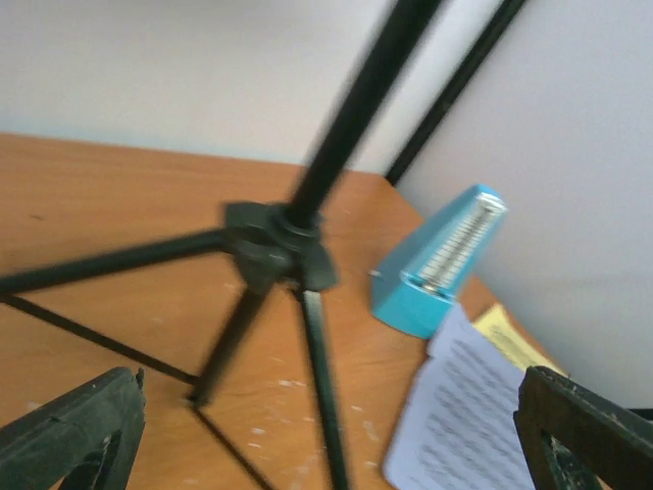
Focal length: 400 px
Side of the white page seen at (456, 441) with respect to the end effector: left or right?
right
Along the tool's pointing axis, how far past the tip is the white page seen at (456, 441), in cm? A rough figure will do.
23 centimeters
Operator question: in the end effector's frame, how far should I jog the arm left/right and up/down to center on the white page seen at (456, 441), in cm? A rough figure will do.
14 centimeters to the right and 29 centimeters down
